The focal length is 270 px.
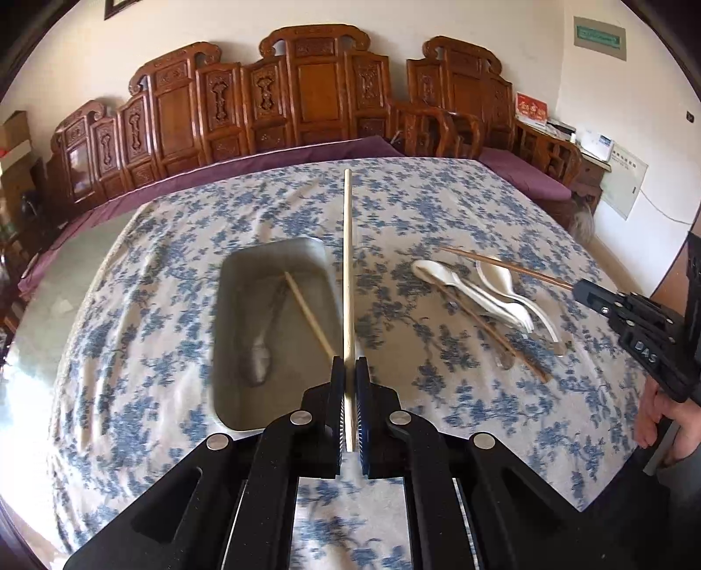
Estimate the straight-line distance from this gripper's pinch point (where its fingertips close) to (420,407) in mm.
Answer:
132

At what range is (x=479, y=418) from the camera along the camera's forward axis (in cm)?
21.3

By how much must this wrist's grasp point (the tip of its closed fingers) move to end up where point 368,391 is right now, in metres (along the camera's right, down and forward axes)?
(0.007, -0.002, -0.041)

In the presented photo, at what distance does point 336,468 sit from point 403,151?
1.20 metres

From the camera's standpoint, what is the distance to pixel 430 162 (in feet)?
2.12

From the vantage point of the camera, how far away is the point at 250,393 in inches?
9.15

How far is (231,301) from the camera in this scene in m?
0.29

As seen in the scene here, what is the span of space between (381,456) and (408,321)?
9.28 inches

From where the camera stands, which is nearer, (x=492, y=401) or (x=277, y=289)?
(x=492, y=401)

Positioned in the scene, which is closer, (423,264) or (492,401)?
(492,401)

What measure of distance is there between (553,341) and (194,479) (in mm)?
365

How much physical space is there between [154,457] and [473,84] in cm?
180.0

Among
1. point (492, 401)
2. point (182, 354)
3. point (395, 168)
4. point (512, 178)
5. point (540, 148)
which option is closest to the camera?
point (492, 401)

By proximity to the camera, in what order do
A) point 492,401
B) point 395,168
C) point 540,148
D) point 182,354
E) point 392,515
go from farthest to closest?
1. point 540,148
2. point 395,168
3. point 182,354
4. point 492,401
5. point 392,515

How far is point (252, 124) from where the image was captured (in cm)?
100.0

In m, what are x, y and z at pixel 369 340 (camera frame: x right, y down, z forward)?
(0.020, 0.044, 0.276)

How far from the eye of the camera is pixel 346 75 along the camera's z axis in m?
0.95

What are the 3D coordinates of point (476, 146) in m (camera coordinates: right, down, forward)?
(0.428, -0.515, 0.735)

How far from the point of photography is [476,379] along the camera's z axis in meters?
0.24

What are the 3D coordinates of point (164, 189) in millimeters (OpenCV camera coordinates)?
(-803, -472, 892)

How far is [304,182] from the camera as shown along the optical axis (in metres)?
0.53

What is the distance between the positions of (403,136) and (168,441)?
48.79 inches

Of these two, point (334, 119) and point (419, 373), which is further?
point (334, 119)

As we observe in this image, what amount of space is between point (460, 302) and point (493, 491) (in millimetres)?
284

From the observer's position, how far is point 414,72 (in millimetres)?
975

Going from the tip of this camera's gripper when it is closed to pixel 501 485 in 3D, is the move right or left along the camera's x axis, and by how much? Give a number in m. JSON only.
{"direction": "right", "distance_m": 0.035}

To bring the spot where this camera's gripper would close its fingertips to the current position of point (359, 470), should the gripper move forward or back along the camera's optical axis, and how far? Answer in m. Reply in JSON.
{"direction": "forward", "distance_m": 0.058}
